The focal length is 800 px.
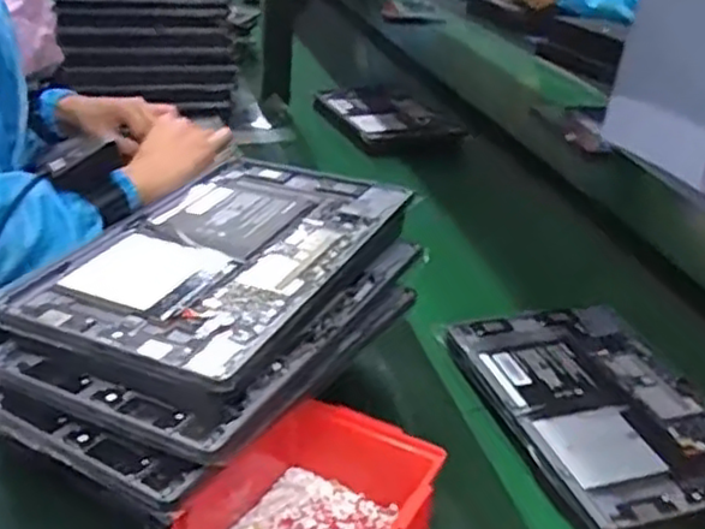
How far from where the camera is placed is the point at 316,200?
60.2cm

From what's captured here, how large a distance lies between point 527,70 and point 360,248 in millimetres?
1414

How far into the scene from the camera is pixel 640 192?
128.2 centimetres

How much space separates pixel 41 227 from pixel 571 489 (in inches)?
19.31

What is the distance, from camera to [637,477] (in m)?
0.560

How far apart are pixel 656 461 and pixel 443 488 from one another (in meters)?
0.155

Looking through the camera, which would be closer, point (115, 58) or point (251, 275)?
point (251, 275)

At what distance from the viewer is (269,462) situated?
21.51 inches

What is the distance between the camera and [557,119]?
137.1 centimetres

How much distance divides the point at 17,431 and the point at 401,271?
26.5 cm

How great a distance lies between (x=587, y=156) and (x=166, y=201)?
85.3 centimetres

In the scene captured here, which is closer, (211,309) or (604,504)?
(211,309)

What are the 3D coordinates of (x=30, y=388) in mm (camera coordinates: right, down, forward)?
(-185, 71, 459)

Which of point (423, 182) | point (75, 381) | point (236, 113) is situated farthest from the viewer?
point (236, 113)

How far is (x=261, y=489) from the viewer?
0.537m

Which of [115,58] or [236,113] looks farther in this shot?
[236,113]

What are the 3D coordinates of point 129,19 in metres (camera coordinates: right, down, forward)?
(-0.331, -0.362, 1.183)

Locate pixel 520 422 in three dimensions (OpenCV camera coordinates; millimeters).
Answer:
(128, 120, 606)

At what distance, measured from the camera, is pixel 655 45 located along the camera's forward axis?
0.885 metres

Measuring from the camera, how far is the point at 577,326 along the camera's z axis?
28.45 inches

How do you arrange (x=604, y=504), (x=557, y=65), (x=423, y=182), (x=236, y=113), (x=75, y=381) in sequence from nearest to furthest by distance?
(x=75, y=381), (x=604, y=504), (x=423, y=182), (x=236, y=113), (x=557, y=65)

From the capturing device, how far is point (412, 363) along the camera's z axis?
2.217ft

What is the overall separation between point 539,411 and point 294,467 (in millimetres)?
195
